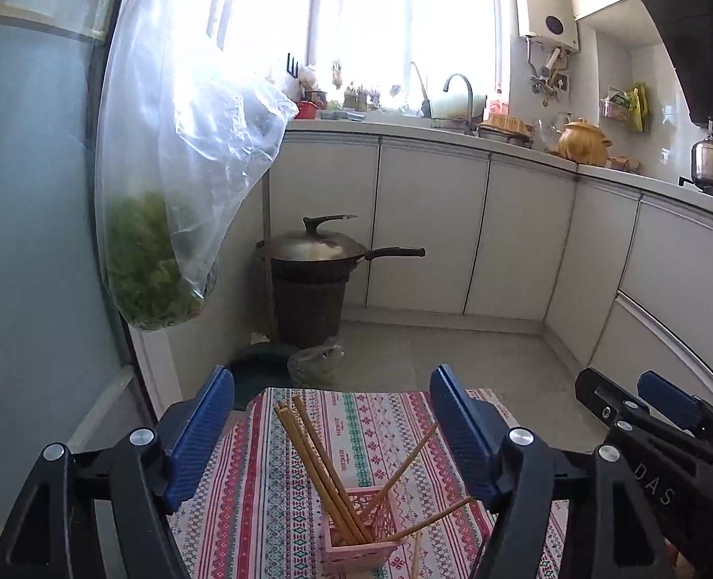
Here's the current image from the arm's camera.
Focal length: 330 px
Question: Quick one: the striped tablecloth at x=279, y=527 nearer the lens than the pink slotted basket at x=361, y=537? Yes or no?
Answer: No

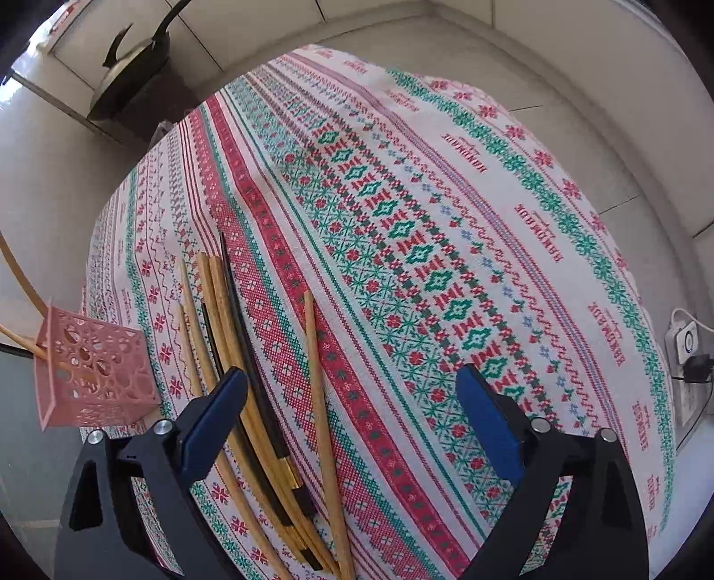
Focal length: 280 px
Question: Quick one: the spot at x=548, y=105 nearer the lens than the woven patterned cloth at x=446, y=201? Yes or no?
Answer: No

